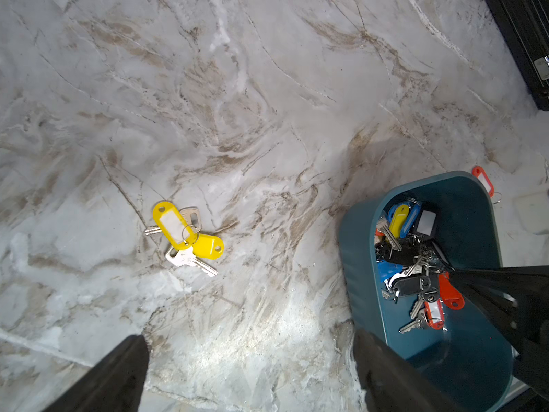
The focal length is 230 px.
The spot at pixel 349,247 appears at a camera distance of 25.4 cm.
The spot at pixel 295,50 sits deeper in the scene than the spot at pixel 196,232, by 4.9 cm.
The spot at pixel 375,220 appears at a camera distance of 21.8 cm.
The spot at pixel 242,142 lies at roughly 24.3 cm from the camera.
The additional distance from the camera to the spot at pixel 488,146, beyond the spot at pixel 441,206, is 7.1 cm.
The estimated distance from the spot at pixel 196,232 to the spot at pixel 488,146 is 43.5 cm.
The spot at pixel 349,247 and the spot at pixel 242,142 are 15.4 cm apart.
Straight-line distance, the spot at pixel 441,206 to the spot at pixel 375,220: 14.7 cm.
